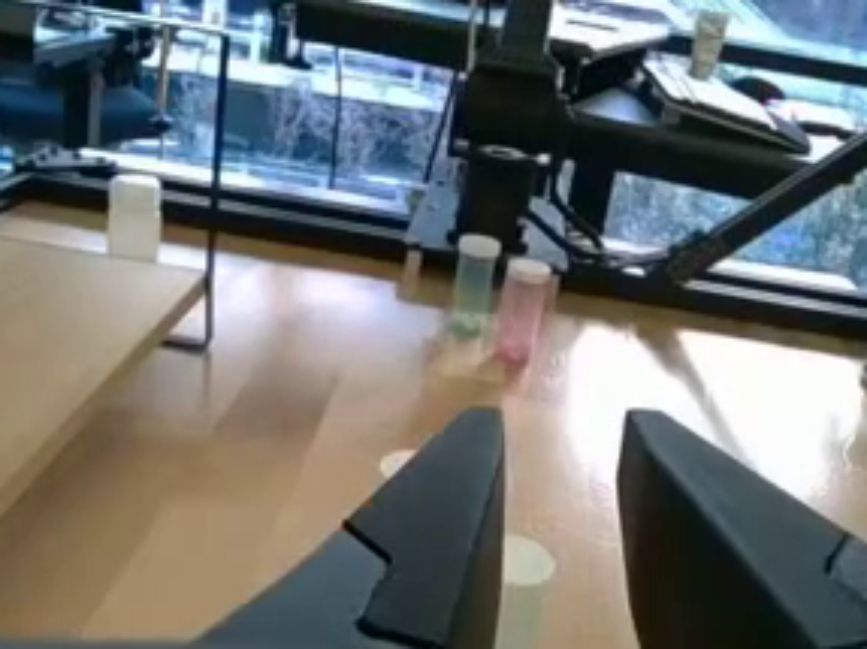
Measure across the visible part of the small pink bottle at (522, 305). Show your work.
Physical size ≈ 6.8 cm
Endpoints: (509, 360), (534, 260)
Apparent size = √((534 - 509)² + (360 - 260)²) = 103 px
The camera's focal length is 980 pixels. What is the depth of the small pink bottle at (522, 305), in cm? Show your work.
Distance = focal length × physical size / apparent size = 980 × 6.8 / 103 = 64.7 cm
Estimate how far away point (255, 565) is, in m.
0.392
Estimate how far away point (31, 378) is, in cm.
40.8
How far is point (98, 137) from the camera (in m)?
2.666
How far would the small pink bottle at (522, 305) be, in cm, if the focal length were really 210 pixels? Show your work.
Distance = focal length × physical size / apparent size = 210 × 6.8 / 103 = 13.9 cm
